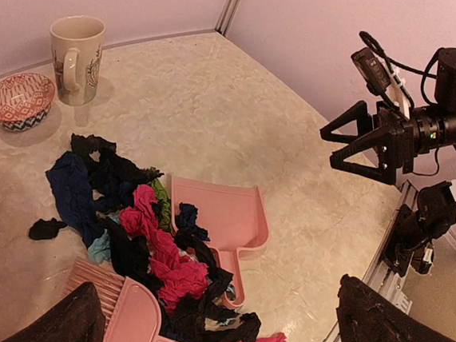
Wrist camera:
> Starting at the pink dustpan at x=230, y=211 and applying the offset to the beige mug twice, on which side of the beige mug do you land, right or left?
left
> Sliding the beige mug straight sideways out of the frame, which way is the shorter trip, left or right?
left
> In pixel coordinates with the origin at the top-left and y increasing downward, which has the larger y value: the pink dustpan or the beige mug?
the pink dustpan
